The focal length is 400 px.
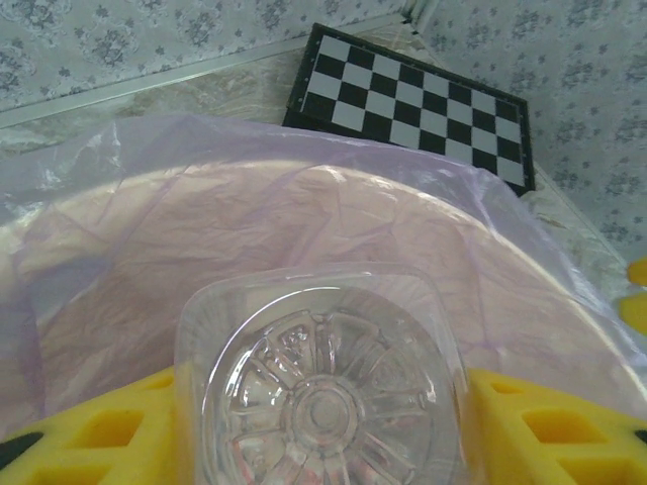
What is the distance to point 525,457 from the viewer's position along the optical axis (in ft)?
0.197

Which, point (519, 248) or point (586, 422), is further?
point (519, 248)

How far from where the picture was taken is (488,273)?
0.158m

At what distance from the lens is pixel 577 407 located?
70 millimetres

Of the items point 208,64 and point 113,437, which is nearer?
point 113,437

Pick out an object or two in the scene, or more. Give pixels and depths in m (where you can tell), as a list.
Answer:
- clear bottle [321,333]
- pink liner [303,222]: 0.167 m

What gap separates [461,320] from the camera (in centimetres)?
18.5

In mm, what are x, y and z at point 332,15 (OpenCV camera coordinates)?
(6, -376, 650)

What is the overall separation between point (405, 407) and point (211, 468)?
0.149 feet

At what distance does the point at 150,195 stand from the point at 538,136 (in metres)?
0.726

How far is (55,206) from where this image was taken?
11.0 centimetres

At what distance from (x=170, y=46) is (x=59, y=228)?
496mm

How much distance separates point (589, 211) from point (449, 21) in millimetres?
423

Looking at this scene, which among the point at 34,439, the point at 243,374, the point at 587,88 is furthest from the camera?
the point at 587,88

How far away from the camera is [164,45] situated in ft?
1.684

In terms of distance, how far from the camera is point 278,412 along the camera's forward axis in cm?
9.0

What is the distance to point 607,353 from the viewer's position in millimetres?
140

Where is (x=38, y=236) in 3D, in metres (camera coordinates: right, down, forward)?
(-0.081, -0.002, 0.110)
